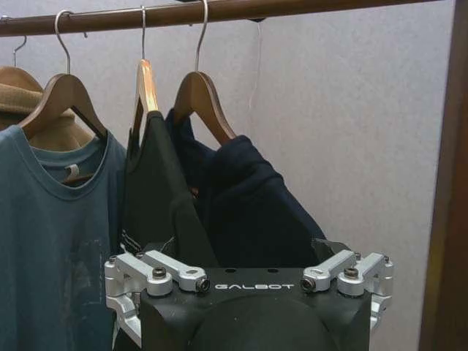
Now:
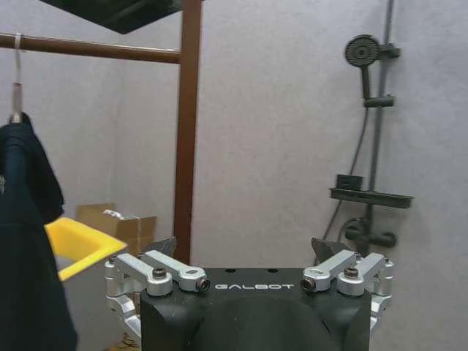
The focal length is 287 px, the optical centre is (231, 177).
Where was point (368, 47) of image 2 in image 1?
out of view
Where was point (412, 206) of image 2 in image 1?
out of view
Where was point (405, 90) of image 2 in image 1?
out of view
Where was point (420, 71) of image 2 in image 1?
out of view
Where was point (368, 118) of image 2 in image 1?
out of view
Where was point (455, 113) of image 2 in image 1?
out of view
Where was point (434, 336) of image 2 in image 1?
out of view
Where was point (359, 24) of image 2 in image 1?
out of view
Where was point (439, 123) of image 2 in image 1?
out of view
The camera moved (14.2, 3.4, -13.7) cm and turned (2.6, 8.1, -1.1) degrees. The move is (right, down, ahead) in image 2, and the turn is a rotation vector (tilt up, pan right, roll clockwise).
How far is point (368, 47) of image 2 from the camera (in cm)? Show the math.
Same point in image 1: out of view, so can't triangulate
Estimated depth ≈ 95.6 cm
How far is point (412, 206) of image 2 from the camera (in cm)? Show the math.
Same point in image 1: out of view, so can't triangulate
Estimated depth ≈ 104.8 cm
